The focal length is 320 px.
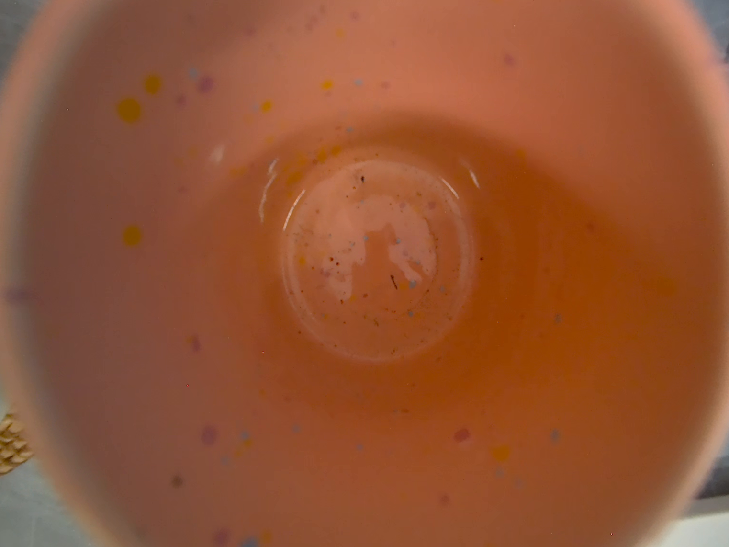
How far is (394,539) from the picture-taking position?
0.197 ft

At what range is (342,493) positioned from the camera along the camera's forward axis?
6.9 cm

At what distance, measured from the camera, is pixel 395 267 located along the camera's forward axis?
11.8 centimetres

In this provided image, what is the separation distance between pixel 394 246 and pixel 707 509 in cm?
18.0

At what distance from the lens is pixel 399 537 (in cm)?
6.0

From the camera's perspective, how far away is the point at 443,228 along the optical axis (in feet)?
0.379

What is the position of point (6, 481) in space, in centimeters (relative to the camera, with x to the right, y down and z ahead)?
(-15.9, 8.7, 15.4)

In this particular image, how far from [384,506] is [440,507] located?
1.2 centimetres

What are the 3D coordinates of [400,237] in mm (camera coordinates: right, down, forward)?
(13, -12, 117)

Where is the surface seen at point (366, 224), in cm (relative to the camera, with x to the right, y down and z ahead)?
(0.1, -1.7, 11.7)

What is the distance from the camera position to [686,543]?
14.3cm

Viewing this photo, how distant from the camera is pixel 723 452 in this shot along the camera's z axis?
0.139 meters

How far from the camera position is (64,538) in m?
0.157

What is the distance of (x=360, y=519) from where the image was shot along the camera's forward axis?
0.215 feet
